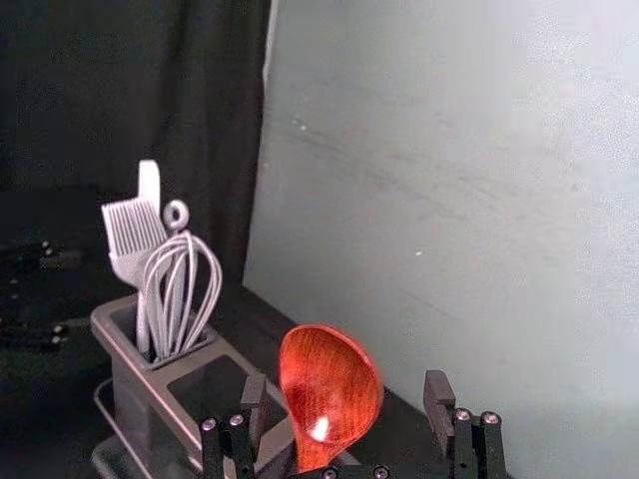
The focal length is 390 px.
Input: Tell me the distance from the viewpoint to the point at column 597, row 427. Give it in inches. Leave out the unit.
Output: 25.1
Input: Estimate the distance from the camera to the point at column 414, row 456. Give it in inches. Leave out the unit.
Output: 16.4
Input: farther from camera: the point at column 35, row 104 than the point at column 564, row 141?
Output: Yes
Input: How far apart, point to point, are the point at column 368, row 244 and the point at column 62, row 392? Give it in inches. Leave out the unit.
Output: 22.6
Input: What distance is there between the point at column 35, row 104 and the point at column 564, row 141? Give it in inches. Leave out the unit.
Output: 33.1
Input: Camera-to-point at column 368, row 244 range? Give it in inches. Leave out the unit.
Output: 32.0
